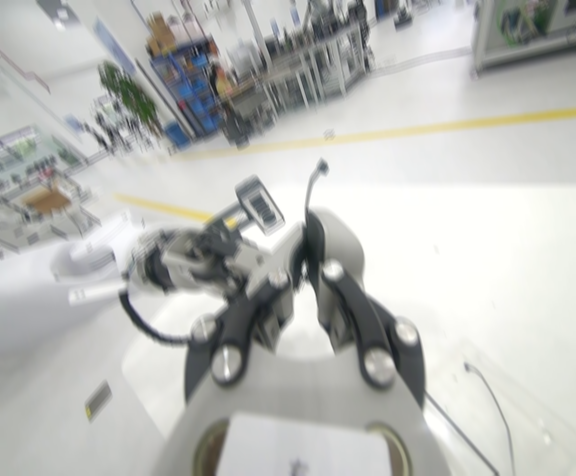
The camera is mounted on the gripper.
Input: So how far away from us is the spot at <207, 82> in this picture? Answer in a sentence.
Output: In this image, the depth of the spot at <207, 82> is roughly 4.18 m.
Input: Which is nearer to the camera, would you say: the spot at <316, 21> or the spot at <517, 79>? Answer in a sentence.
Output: Looking at the spot at <316, 21> and the spot at <517, 79>, the camera sits closer to the spot at <517, 79>.
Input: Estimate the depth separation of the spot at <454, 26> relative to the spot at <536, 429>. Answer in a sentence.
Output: The camera's distance to the spot at <454, 26> is greater than its distance to the spot at <536, 429> by 3.57 m.
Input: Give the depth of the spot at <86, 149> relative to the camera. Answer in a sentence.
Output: Relative to the camera, the spot at <86, 149> sits at a depth of 5.41 m.
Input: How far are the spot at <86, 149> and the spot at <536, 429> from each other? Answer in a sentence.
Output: The real-world distance between the spot at <86, 149> and the spot at <536, 429> is approximately 8.34 m.
